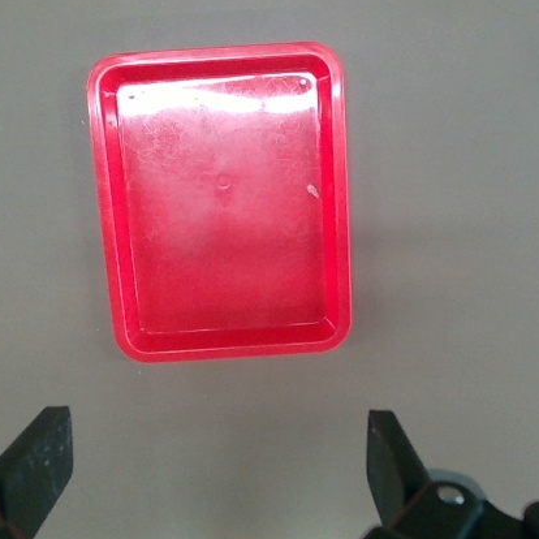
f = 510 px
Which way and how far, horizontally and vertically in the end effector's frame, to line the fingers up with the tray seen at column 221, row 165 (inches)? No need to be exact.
Left 1 in, up 4 in
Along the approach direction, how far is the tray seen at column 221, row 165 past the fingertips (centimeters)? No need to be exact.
41 cm
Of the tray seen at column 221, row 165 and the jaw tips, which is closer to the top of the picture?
The tray seen at column 221, row 165
